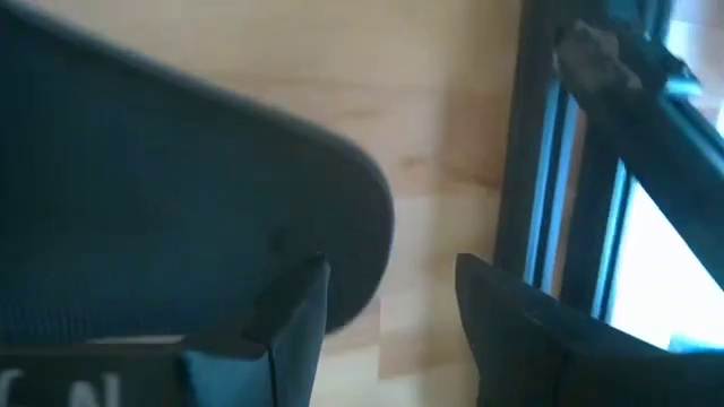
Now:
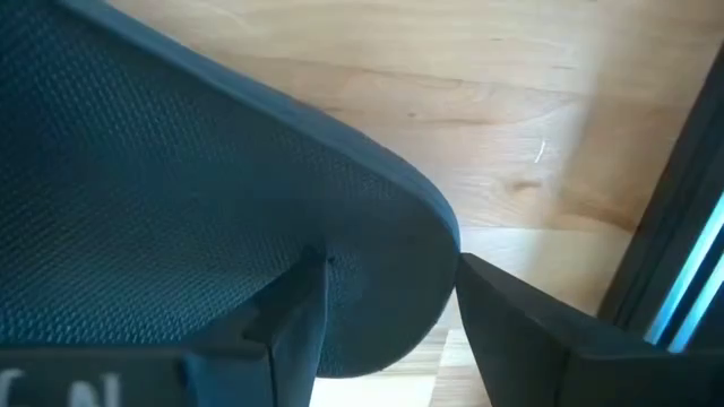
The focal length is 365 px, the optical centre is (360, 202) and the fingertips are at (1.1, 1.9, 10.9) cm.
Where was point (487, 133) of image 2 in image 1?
[380, 123]
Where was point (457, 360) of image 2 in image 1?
[393, 326]
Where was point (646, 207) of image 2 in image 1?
[504, 169]
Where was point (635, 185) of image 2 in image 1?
[491, 153]
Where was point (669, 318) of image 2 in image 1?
[535, 254]
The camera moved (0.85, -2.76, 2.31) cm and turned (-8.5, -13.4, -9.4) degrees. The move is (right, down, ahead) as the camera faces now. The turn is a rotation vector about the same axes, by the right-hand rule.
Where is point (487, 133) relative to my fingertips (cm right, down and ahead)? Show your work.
In image 1: (380, 123)
Lens distortion: small
Corrected for the turn = (380, 123) rotated by (8.5, 13.4, 9.4) degrees = (490, 71)
Disparity in y = 71 − 133 = -62 px
Pixels from centre = 71 − 202 = -131 px
Depth = (focal length × move down − pixels from centre × move ahead) ÷ disparity = (365 × (-2.76) − (-131) × 2.31) ÷ (-62) = (-1007.4 − (-302.61)) ÷ (-62) = -704.79 ÷ (-62) = 11.4 cm
Right of the camera = (x − centre x) × depth ÷ focal length = (487 − 360) × 11.4 ÷ 365 = 4.0 cm
Down from the camera = (y − centre y) × depth ÷ focal length = (133 − 202) × 11.4 ÷ 365 = -2.2 cm
From the fingertips = (right, down, depth) − fingertips = (4.0, -2.2, 11.4) − (1.1, 1.9, 10.9) = (2.9, -4.1, 0.5) cm
Would the fingertips close on that exact spot? no
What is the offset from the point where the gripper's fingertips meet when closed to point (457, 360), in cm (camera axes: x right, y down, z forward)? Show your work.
In image 1: (393, 326)
Lens distortion: small
Corrected for the turn = (393, 326) rotated by (8.5, 13.4, 9.4) degrees = (462, 283)
Disparity in y = 283 − 360 = -77 px
Pixels from centre = 283 − 202 = 81 px
Depth = (focal length × move down − pixels from centre × move ahead) ÷ disparity = (365 × (-2.76) − 81 × 2.31) ÷ (-77) = (-1007.4 − 187.11) ÷ (-77) = -1194.51 ÷ (-77) = 15.5 cm
Right of the camera = (x − centre x) × depth ÷ focal length = (457 − 360) × 15.5 ÷ 365 = 4.1 cm
Down from the camera = (y − centre y) × depth ÷ focal length = (360 − 202) × 15.5 ÷ 365 = 6.7 cm
From the fingertips = (right, down, depth) − fingertips = (4.1, 6.7, 15.5) − (1.1, 1.9, 10.9) = (3.0, 4.8, 4.6) cm
Would the fingertips close on that exact spot? no
